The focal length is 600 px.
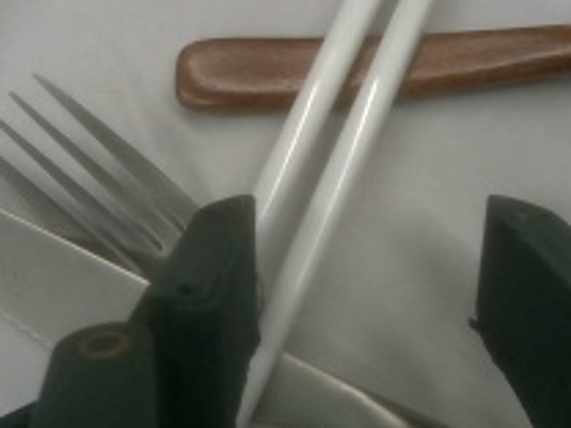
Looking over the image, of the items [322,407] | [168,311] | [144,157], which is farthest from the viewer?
[144,157]

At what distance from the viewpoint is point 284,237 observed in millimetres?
126

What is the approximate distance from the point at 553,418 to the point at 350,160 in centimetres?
6.8

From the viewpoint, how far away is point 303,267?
0.124 metres

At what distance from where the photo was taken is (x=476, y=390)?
11.7 centimetres

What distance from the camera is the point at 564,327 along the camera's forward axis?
0.222 ft

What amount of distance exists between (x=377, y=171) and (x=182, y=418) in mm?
72

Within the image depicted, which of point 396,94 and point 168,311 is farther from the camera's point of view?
point 396,94

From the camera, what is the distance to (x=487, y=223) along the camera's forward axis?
88 millimetres

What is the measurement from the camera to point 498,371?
0.383ft

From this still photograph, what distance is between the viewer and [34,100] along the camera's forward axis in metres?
0.137

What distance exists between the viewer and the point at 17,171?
13.5 cm

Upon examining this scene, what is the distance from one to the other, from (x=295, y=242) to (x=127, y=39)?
0.060 meters

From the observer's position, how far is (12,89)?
0.453 feet

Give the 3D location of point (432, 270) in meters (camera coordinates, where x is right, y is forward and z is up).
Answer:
(0.030, 0.121, -0.011)

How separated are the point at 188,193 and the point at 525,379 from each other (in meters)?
0.079

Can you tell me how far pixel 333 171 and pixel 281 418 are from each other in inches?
1.97

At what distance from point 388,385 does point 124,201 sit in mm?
67

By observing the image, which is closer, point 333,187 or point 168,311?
point 168,311

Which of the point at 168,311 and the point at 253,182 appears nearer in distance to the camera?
the point at 168,311

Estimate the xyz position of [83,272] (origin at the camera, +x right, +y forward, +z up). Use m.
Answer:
(-0.038, 0.116, -0.011)

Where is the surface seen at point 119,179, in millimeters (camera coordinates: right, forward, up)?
(-36, 132, 8)

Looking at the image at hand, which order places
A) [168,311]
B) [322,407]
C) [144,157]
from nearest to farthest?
1. [168,311]
2. [322,407]
3. [144,157]
